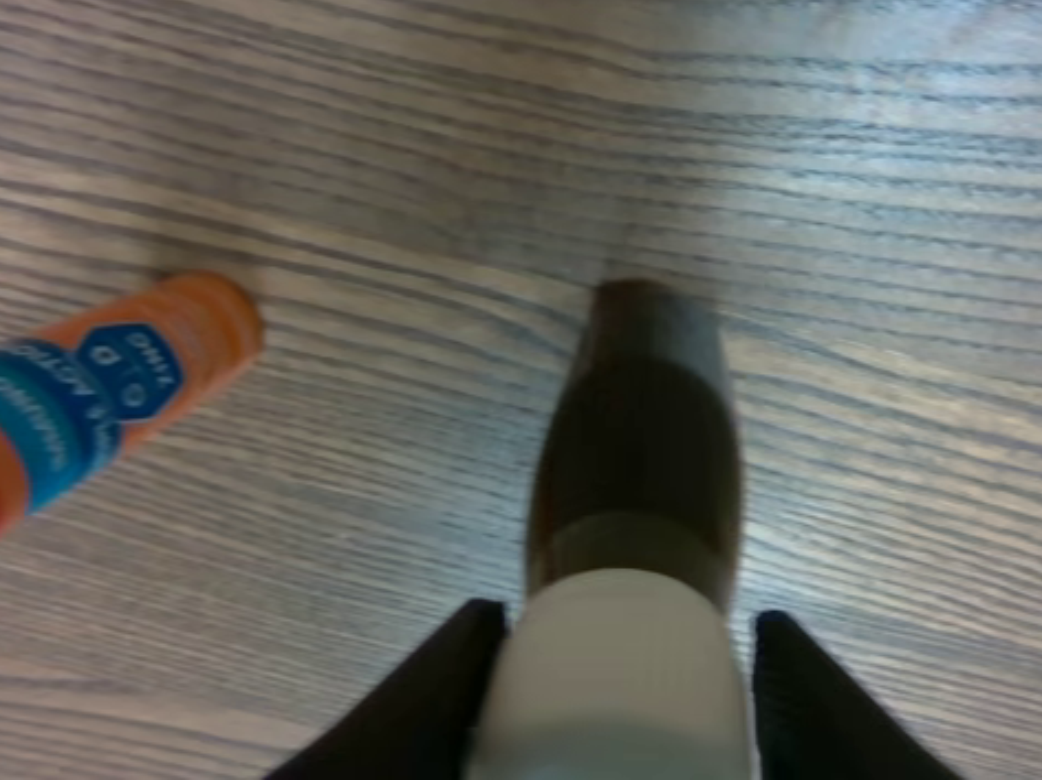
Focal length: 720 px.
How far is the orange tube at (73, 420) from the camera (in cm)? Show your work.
Physical size ~ 2.5 cm
Opposite edges: (20, 339), (103, 466)
Size in the image = sqrt((103 - 20)**2 + (466 - 339)**2) = 152 px
Distance from the camera = focal length * physical size / size in the image = 720 * 2.5 / 152 = 11.8 cm
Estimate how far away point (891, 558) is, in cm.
18.4
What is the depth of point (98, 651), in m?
0.219
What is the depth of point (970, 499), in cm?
17.6
